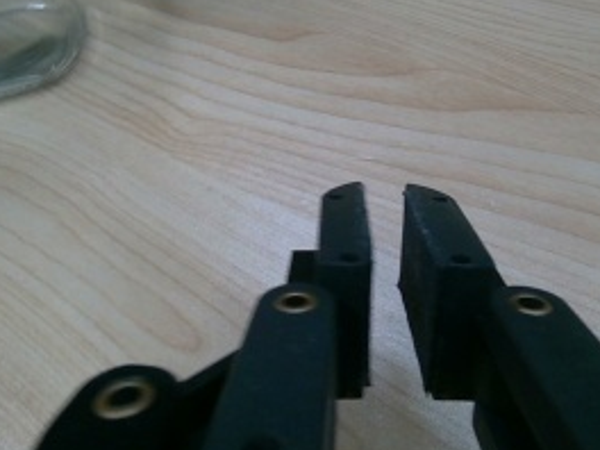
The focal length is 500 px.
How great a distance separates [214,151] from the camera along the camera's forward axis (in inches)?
7.06

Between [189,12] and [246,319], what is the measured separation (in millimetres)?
161

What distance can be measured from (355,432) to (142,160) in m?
0.118

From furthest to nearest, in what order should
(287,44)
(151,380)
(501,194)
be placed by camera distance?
(287,44)
(501,194)
(151,380)

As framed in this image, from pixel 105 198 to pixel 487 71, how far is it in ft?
0.494

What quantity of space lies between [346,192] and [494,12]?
0.520 feet

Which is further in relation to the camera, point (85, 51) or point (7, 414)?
point (85, 51)

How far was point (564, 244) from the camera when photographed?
0.143 meters

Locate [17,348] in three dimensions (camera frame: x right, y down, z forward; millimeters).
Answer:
(-77, 34, 143)

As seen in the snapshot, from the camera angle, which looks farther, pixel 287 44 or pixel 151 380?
pixel 287 44

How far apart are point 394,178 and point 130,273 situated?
3.47 inches

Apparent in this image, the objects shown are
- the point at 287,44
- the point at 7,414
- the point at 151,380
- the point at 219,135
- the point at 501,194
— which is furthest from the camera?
the point at 287,44

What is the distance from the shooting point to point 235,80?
201mm

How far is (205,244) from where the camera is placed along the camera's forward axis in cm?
15.7

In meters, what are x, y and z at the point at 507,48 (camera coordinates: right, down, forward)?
(0.087, -0.074, 0.197)

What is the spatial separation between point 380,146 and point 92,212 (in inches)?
3.92

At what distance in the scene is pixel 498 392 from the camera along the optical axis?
6.7cm

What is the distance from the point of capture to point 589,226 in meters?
0.145

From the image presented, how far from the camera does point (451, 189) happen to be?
0.159 metres

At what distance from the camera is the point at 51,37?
0.756ft

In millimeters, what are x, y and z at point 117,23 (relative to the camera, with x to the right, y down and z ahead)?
(-84, -94, 233)

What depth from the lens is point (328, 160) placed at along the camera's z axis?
171 mm
